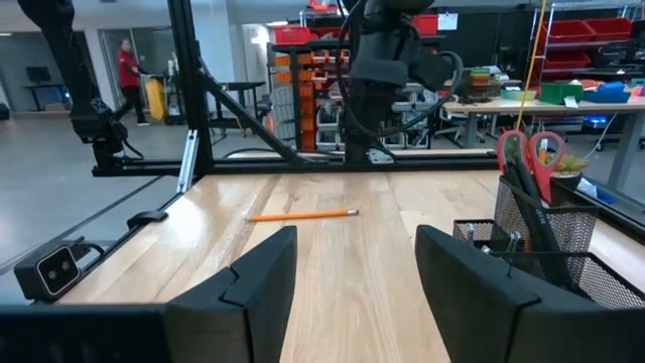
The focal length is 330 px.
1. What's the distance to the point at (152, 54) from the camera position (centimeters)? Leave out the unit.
458.4
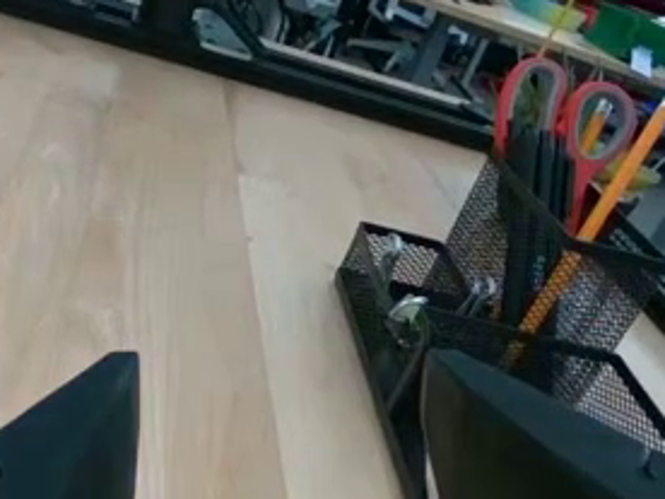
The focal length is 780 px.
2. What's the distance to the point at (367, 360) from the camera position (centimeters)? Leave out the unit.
38.9
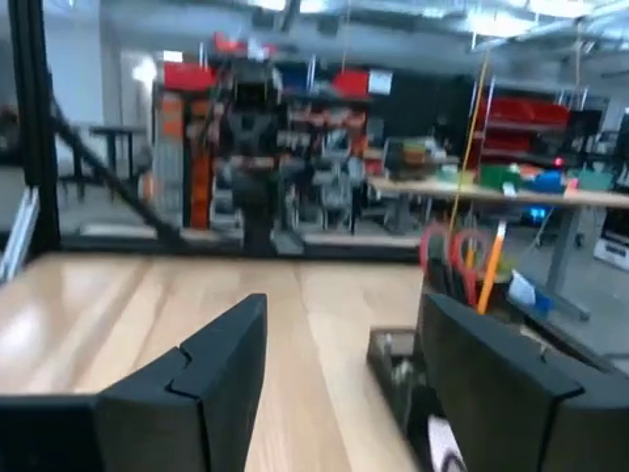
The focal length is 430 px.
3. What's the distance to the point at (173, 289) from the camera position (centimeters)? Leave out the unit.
60.8
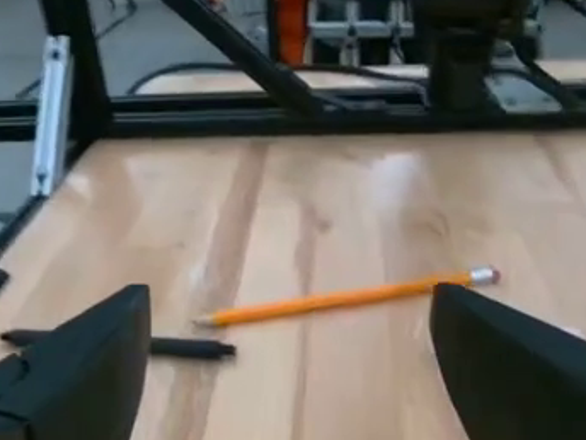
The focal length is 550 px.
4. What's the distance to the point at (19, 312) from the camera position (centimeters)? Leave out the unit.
33.7
